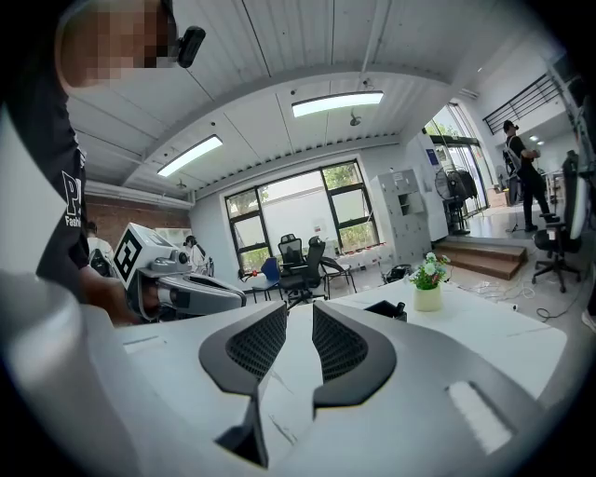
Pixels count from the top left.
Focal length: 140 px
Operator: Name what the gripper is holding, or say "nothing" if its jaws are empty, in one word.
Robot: Nothing
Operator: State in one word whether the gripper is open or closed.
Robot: Open
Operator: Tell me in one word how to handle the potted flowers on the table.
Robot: Gently
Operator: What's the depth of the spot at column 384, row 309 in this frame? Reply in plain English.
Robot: I'd estimate 0.32 m.
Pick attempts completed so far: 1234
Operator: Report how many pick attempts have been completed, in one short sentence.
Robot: 1234 pick attempts have been completed.
